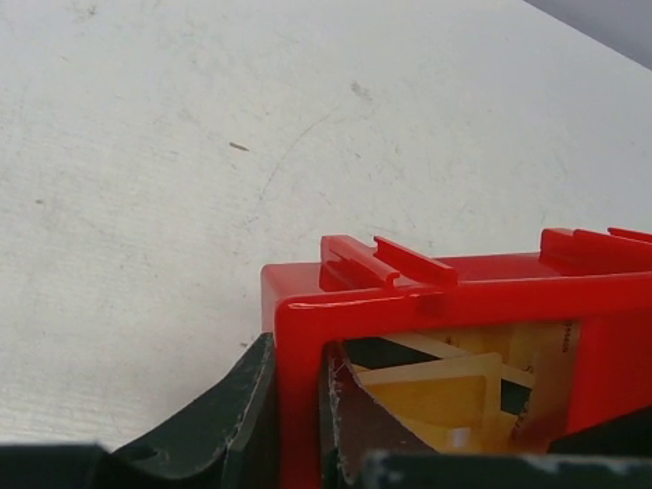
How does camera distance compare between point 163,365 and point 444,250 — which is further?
point 444,250

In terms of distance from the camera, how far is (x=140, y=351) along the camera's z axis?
0.260 metres

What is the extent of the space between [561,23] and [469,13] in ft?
0.555

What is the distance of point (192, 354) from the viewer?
0.271 m

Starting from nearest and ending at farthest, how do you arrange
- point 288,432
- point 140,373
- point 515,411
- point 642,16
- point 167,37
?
point 288,432 < point 515,411 < point 140,373 < point 167,37 < point 642,16

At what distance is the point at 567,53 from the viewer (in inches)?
25.23

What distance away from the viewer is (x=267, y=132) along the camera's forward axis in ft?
1.213

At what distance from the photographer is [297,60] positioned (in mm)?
419

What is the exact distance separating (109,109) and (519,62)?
16.82 inches

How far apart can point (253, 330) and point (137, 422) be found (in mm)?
77

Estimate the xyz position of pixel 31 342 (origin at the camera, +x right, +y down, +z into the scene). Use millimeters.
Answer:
(-132, 44, 240)

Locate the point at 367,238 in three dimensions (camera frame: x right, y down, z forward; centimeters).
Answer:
(2.7, -0.4, 36.3)

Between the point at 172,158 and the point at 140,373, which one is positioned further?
the point at 172,158

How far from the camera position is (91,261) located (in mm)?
271

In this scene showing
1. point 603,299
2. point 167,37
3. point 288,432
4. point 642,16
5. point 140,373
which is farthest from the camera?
point 642,16

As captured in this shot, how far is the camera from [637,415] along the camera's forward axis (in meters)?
0.178

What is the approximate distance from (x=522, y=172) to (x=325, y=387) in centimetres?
42.5

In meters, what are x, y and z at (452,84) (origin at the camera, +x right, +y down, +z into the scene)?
(0.112, -0.141, 0.500)

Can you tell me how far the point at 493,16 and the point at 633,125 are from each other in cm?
20.3

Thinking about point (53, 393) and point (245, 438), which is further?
point (53, 393)

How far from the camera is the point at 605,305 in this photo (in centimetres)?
14.5

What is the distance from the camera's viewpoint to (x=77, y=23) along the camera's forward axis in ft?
1.125

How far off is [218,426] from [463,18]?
22.35 inches
